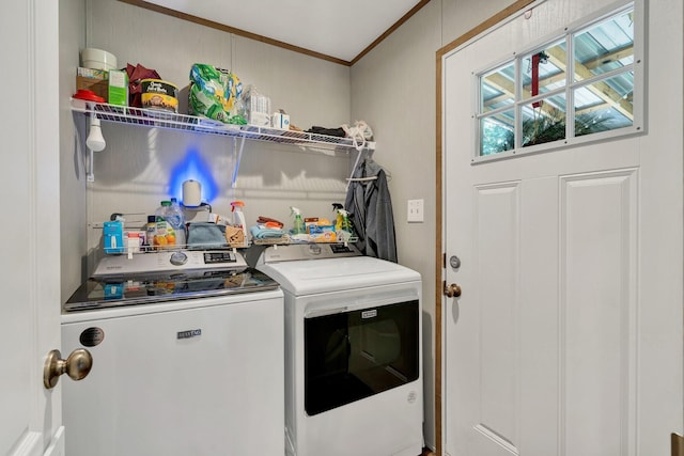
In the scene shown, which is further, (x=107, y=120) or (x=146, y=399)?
(x=107, y=120)

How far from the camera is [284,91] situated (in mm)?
2172

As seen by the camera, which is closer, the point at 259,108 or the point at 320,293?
the point at 320,293

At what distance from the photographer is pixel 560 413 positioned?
46.1 inches

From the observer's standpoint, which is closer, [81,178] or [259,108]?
[81,178]

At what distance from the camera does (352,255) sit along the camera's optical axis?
2135mm

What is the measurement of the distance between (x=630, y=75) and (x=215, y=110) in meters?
1.74

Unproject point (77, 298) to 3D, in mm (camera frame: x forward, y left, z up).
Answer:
(1145, 981, -262)

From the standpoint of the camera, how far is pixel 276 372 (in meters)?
1.36

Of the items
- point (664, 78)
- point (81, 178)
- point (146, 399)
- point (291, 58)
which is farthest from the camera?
point (291, 58)

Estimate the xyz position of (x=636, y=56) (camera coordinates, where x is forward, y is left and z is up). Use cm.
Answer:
(97, -93, 54)

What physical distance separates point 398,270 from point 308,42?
1678mm

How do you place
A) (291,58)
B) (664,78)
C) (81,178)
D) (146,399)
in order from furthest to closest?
(291,58) > (81,178) > (146,399) > (664,78)

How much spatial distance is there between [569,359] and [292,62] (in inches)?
90.9

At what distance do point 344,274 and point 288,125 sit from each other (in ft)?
3.25

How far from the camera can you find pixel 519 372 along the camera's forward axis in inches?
51.4

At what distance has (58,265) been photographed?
68 centimetres

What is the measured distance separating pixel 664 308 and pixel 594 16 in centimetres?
98

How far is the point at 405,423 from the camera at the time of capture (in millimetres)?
1624

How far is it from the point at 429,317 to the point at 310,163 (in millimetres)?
1329

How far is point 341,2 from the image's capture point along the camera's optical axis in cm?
175

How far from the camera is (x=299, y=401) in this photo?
1378 mm

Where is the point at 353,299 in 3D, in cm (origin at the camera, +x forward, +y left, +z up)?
(150, -5, -35)
